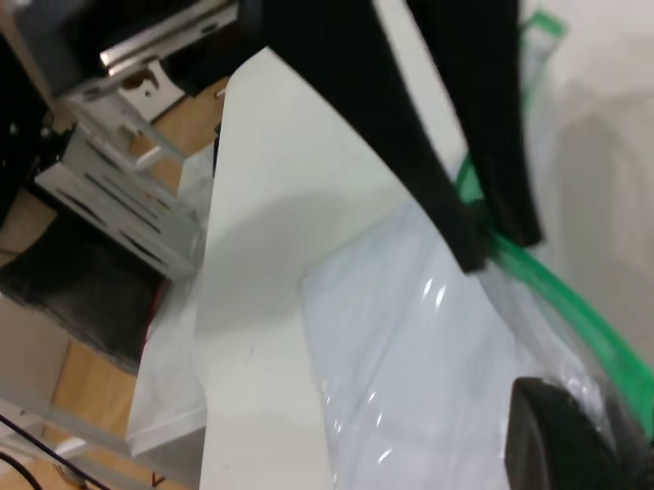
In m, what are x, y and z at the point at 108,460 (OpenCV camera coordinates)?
(-0.353, 0.351, 1.042)

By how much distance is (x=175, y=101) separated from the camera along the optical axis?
9.869ft

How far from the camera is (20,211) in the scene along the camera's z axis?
3.281 feet

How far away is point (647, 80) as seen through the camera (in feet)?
1.095

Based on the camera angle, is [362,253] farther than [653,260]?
Yes

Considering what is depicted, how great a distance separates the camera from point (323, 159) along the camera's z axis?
1.612 ft

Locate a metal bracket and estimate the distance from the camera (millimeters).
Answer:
(123, 194), 1088 millimeters

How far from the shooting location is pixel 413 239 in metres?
0.367

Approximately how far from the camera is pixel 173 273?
3.828ft

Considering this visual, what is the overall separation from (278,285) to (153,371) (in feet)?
2.278

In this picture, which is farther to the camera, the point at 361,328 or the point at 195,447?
the point at 195,447

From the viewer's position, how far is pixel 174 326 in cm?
109.6

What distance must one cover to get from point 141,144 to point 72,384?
1.151 metres

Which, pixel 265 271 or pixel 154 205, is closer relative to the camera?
pixel 265 271

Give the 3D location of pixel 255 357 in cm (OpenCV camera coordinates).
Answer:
(-4.4, 7.2, 41.5)

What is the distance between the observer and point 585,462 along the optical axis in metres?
0.093

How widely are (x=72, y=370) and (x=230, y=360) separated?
6.316 ft

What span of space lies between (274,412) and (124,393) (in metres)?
1.625
